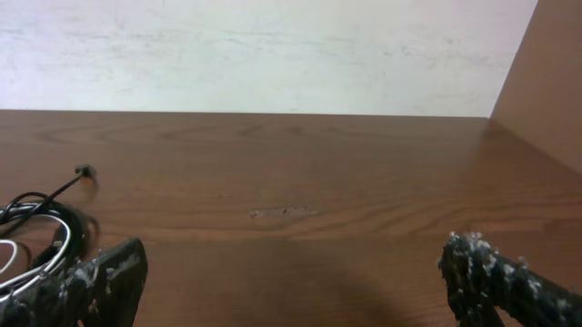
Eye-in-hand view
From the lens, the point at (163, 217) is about 34 cm away.
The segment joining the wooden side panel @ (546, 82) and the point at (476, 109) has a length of 13 cm.
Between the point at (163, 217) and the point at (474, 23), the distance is 65 cm.
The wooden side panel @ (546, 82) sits 55 cm from the camera.
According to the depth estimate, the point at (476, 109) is 67 cm from the camera.
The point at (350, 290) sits 28 cm from the camera.
